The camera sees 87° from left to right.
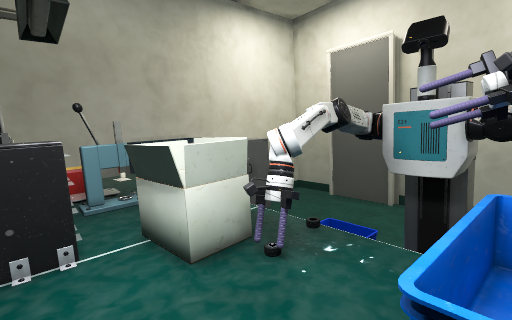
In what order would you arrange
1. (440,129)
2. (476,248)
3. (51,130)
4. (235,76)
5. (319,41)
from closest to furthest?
(476,248), (440,129), (51,130), (235,76), (319,41)

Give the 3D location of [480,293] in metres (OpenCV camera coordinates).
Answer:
(0.383, 0.228, 0.459)

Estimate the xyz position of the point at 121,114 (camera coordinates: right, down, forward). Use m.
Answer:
(-1.372, -0.464, 2.744)

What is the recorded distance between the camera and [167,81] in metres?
3.03

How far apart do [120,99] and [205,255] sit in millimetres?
2570

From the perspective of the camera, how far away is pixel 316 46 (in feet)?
13.03

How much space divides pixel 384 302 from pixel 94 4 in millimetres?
3209

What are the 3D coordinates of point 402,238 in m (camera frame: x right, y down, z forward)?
(1.300, 0.697, 2.386)

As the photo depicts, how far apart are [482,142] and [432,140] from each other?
2261 millimetres

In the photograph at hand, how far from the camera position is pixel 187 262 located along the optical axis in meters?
0.64

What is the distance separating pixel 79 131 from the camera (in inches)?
99.26

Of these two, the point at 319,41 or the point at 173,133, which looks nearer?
the point at 173,133

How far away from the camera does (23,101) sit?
7.400ft

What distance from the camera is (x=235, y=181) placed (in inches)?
27.88

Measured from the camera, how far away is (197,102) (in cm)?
328.0

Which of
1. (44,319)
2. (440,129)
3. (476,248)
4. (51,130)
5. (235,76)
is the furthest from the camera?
(235,76)

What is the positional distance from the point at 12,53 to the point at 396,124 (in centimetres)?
288.0

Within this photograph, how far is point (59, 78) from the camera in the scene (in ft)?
7.88

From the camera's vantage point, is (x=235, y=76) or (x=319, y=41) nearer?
(x=235, y=76)

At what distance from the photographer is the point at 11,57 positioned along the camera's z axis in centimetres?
219.3

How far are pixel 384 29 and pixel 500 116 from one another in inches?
126.41

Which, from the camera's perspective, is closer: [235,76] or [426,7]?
[426,7]

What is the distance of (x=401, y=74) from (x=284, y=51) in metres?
1.77
